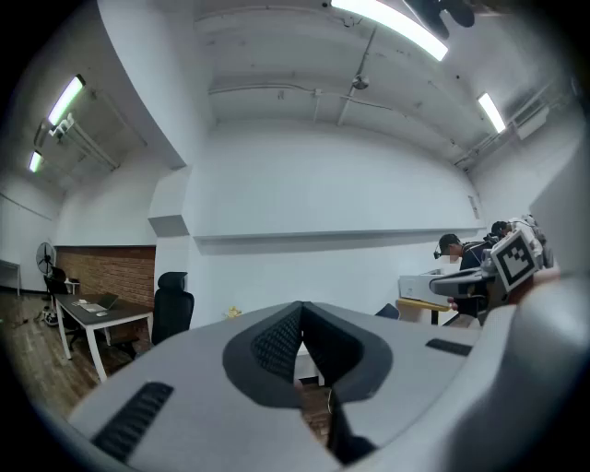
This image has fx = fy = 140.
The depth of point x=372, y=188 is 137.8 centimetres.
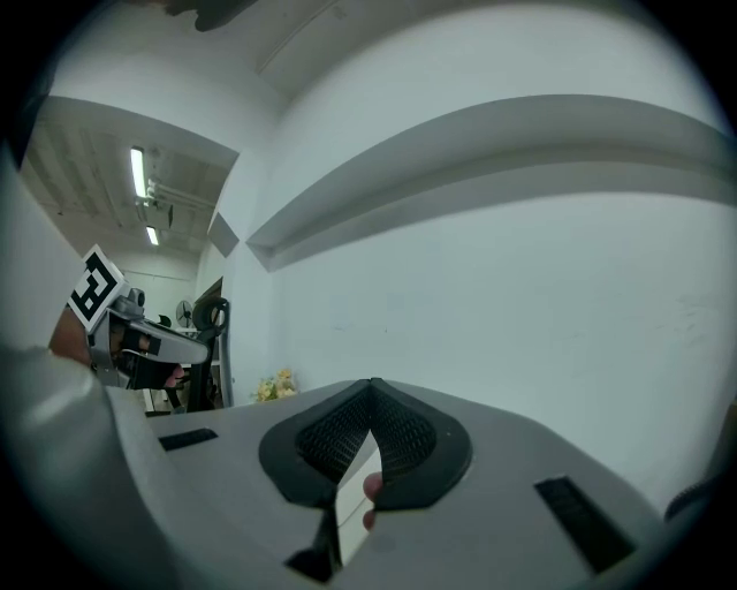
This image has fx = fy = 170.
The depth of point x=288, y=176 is 58.6 centimetres.
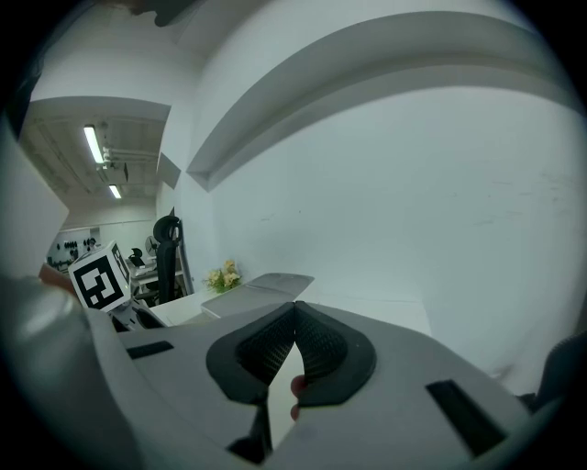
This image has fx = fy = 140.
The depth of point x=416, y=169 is 24.9 centimetres.
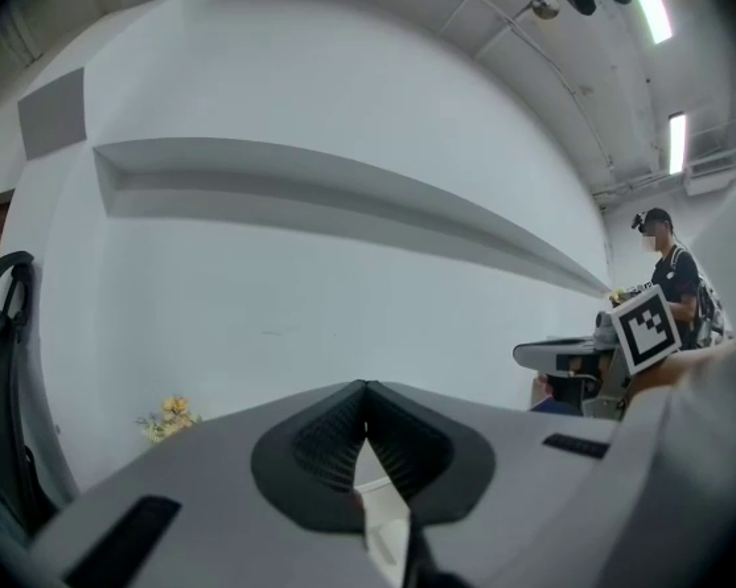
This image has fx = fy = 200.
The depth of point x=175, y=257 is 39.0 centimetres.
